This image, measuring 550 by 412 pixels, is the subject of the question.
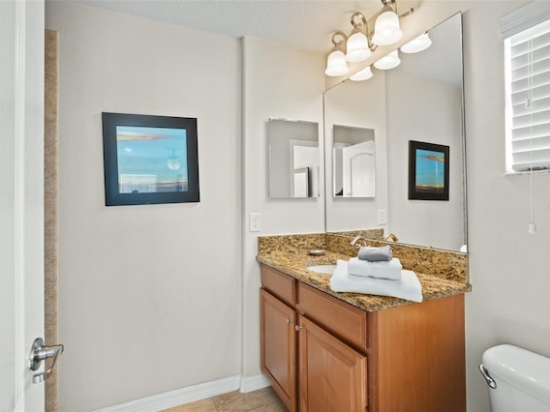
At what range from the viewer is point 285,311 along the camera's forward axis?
1736 mm

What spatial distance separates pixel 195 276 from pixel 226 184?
0.65m

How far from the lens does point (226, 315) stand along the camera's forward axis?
209 centimetres

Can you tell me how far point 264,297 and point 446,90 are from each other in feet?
5.16

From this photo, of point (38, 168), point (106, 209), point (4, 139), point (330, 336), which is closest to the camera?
point (4, 139)

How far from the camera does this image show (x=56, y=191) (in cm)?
151

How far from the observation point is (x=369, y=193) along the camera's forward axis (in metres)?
2.01

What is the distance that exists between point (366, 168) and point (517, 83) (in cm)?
96

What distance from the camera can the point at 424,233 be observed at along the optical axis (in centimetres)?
158

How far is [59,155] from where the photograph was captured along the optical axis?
5.56 ft

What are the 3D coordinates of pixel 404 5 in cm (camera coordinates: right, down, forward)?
(71, -110, 166)

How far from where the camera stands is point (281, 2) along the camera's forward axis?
1724mm

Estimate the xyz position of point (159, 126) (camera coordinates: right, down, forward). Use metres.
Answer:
(-0.72, -0.50, 1.89)

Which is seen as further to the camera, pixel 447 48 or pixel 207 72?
pixel 207 72

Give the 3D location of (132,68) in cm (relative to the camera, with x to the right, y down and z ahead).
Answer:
(-87, -84, 185)

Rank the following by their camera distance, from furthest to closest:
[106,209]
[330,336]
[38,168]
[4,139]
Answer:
[106,209] > [330,336] > [38,168] > [4,139]

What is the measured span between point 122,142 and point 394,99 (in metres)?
1.64

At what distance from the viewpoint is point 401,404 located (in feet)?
3.90

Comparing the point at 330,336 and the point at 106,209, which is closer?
the point at 330,336

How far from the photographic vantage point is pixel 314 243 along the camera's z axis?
228 cm

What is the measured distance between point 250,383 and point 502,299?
1610 millimetres

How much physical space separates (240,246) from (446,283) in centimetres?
128
